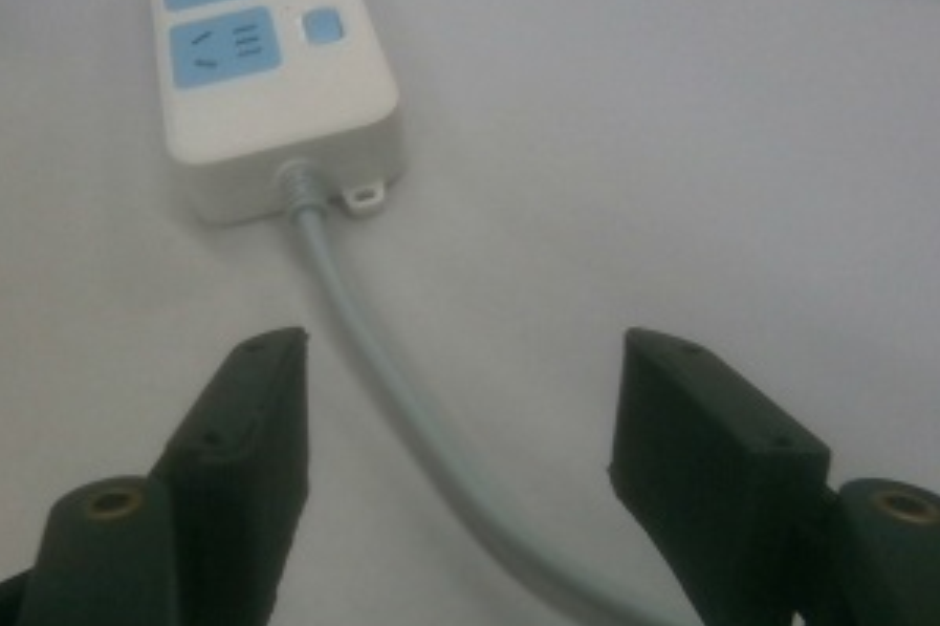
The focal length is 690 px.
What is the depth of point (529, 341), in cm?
19.2
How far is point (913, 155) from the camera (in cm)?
21.6
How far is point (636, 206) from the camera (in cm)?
21.3
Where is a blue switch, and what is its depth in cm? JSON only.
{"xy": [322, 23], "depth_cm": 22.3}
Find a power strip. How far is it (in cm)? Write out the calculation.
Pixel: (275, 73)
Endpoints: (160, 91), (389, 75)
Size in pixels = √((389 - 160)² + (91 - 75)²) = 230 px
True size ≈ 7.2 cm
Distance from the camera = focal length · true size / size in pixels = 690 · 7.2 / 230 = 21.6 cm
